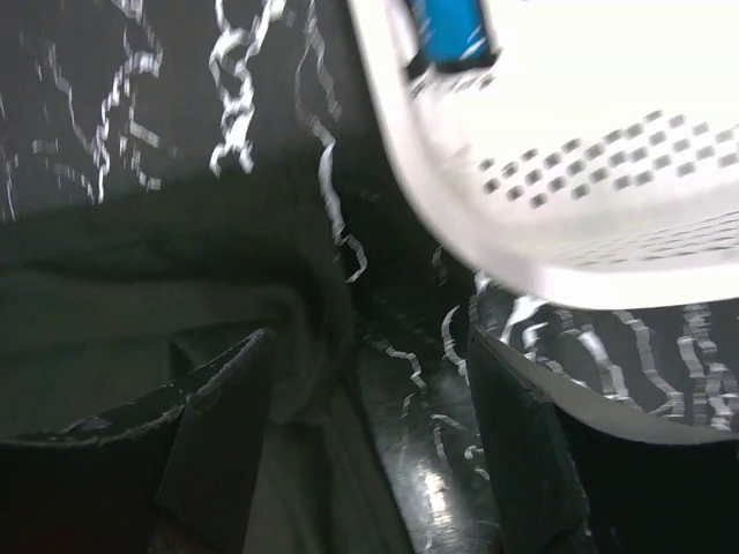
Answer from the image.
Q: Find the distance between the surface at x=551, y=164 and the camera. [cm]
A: 22.2 cm
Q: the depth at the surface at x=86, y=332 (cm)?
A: 23.3 cm
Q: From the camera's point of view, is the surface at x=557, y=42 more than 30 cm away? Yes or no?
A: No
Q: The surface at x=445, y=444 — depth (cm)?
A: 23.2 cm
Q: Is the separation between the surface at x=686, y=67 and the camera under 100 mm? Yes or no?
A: No
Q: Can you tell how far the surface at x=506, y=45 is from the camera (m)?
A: 0.206 m
